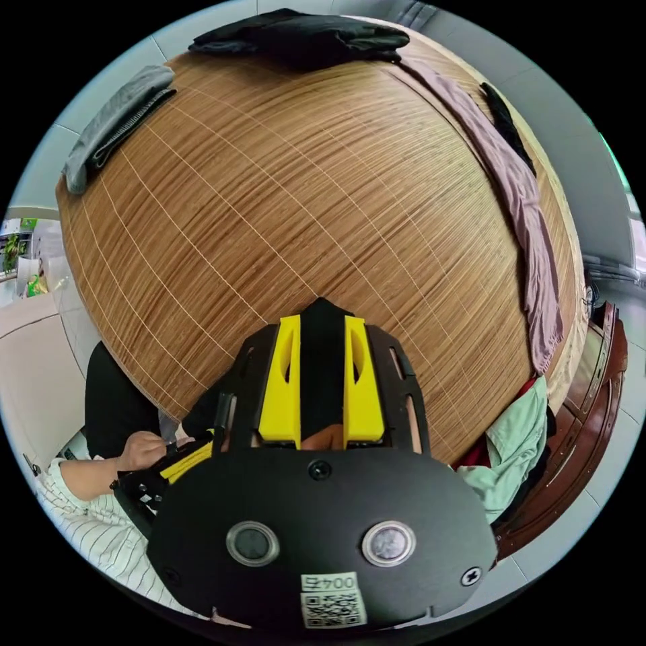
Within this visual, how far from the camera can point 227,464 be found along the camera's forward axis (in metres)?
0.044

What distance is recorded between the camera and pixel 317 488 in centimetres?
4.0

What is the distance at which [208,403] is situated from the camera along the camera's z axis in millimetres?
206

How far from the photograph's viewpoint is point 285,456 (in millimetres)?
48
